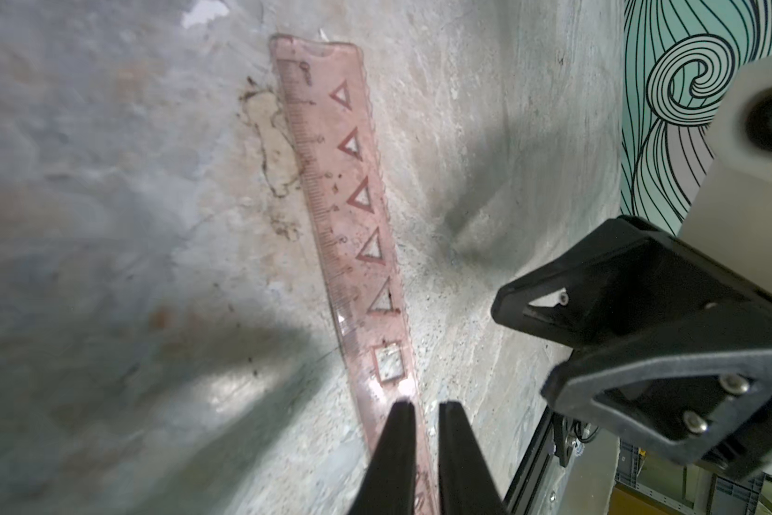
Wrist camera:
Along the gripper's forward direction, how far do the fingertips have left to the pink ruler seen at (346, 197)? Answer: About 3.9 cm, forward only.
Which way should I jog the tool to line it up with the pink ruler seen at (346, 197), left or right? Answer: The pink ruler seen at (346, 197)? left.
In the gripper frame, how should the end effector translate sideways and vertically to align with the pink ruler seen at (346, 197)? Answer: Go 2.7 cm to the left and 5.2 cm up.
